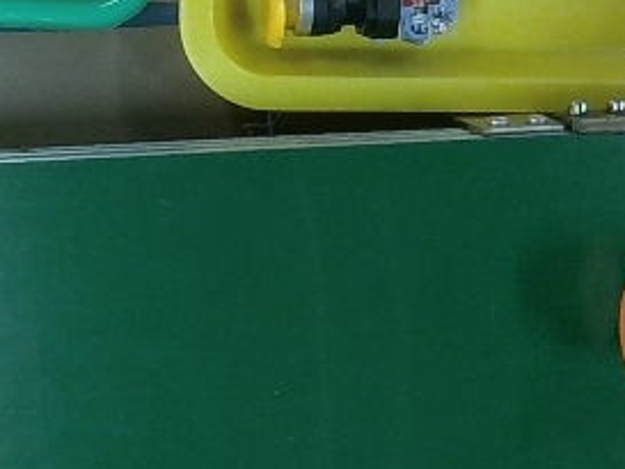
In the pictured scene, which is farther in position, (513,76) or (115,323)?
(513,76)

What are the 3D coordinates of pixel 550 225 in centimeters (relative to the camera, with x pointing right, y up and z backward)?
(9.1, 0.4, -41.9)

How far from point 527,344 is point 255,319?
0.356 feet

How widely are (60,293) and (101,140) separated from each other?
87 mm

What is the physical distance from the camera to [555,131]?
412 mm

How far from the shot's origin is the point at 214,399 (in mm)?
420

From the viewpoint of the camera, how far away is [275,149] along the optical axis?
399 millimetres

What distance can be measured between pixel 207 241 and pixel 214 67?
7.5 cm

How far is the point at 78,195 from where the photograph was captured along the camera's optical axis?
0.39m

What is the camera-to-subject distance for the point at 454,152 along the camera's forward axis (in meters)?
0.41

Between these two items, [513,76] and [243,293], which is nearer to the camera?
[243,293]

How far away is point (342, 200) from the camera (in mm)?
407

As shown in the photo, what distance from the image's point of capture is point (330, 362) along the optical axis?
422 mm

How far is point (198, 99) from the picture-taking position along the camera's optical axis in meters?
0.46

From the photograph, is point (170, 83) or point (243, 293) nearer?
point (243, 293)

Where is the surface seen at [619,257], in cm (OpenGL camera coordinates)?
(11.9, -0.9, -42.6)

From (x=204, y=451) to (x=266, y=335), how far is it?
0.05m

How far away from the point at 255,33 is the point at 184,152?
0.09 m

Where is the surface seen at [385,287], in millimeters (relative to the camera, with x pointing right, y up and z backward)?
(28, -20, -417)

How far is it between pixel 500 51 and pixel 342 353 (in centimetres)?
15.3

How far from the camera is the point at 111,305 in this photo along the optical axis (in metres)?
0.41
